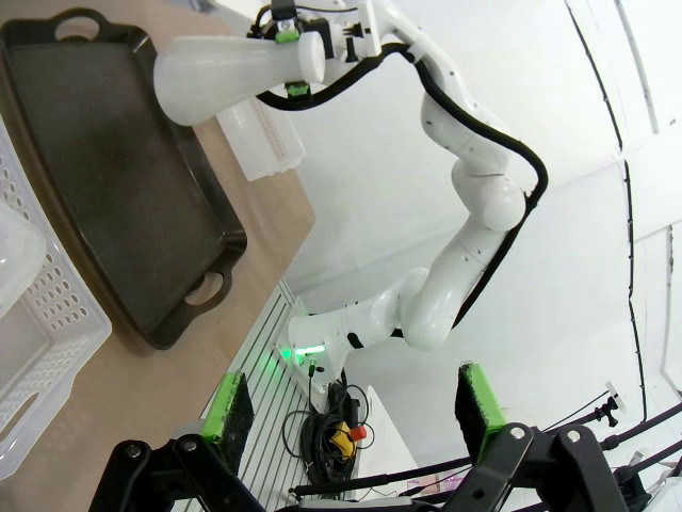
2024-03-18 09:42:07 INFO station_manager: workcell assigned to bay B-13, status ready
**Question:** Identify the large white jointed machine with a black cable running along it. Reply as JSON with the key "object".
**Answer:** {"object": "robot arm"}

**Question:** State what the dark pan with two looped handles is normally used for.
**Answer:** Cooking or baking food

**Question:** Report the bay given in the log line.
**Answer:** The workcell was assigned to bay B-13.

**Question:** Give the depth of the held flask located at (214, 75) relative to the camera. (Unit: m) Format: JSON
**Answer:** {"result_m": 0.341}

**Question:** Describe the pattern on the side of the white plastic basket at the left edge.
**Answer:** Rows of small holes

